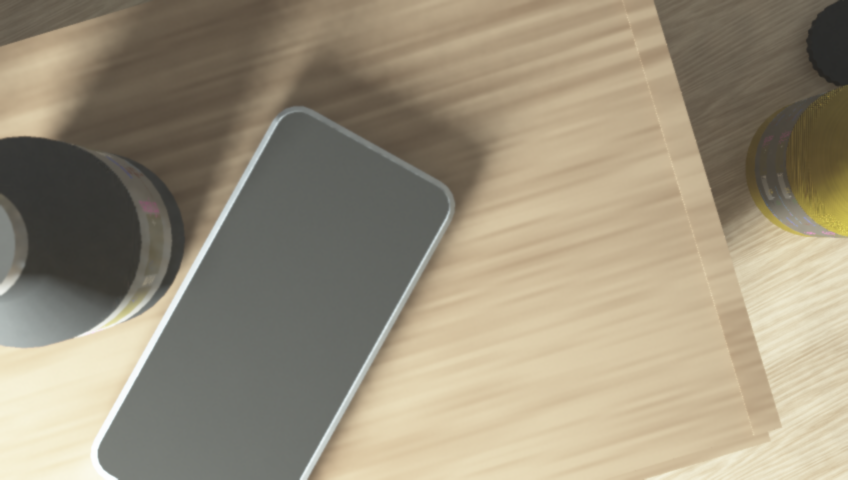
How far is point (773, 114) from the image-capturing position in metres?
1.372

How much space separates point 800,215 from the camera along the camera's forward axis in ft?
4.108

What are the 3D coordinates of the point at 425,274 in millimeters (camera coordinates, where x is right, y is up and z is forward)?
(1, -12, 748)

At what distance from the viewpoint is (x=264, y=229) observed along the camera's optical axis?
740 mm

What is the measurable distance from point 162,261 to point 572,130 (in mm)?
153

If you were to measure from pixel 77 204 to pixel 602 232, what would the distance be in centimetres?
22.5

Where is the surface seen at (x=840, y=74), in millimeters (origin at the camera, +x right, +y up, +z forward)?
(263, 105, 1367)

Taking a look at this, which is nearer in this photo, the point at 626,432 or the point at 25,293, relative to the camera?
the point at 25,293

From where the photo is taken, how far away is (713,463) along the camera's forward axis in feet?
4.544

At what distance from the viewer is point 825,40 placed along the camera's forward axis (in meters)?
1.367

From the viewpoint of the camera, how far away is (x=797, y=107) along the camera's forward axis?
4.188 feet

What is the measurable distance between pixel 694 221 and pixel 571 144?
0.164 feet

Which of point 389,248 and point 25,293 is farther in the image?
point 389,248

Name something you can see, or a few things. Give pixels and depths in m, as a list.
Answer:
- phone (278, 311): 0.740 m

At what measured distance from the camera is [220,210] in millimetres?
748

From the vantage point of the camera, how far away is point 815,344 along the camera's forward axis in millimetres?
1384

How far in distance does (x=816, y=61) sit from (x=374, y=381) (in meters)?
0.692

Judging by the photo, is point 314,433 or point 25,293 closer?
point 25,293
